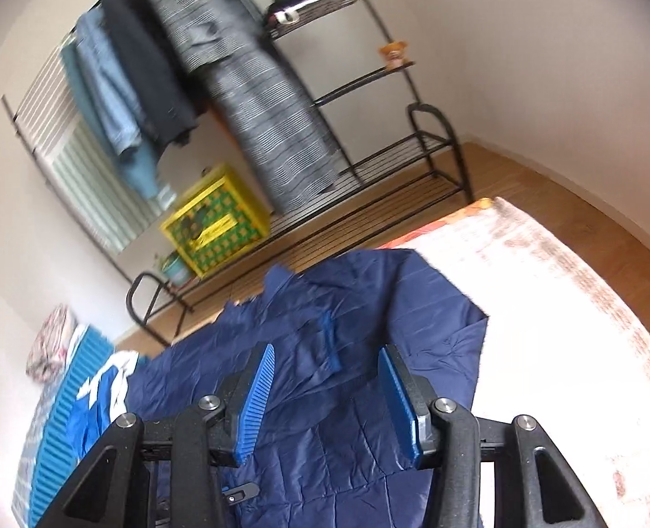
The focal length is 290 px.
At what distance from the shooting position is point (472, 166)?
119.2 cm

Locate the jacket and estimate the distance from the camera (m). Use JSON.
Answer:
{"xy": [342, 439], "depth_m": 0.260}

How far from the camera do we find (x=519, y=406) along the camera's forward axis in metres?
0.217

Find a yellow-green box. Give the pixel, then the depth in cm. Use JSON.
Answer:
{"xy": [216, 225], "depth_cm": 97.3}

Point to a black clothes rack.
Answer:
(412,154)

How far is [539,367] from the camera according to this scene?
0.765 feet

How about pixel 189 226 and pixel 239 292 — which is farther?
pixel 239 292

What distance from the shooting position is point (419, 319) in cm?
28.7

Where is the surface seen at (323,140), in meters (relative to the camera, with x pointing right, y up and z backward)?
(-0.004, 0.396, -0.867)

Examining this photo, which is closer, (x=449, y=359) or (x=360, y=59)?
(x=449, y=359)

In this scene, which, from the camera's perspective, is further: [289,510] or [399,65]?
[399,65]

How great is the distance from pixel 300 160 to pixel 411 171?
0.743 metres

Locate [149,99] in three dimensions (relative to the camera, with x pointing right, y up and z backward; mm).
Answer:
(-466, 445, -575)

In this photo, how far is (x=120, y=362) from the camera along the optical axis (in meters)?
0.525

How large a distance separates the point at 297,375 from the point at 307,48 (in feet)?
4.247

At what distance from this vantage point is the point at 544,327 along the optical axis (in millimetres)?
260

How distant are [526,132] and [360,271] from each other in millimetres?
1038

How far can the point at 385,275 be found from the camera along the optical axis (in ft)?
1.385

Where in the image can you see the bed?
(575, 346)

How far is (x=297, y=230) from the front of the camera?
58.44 inches

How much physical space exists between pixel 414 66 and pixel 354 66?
0.307m
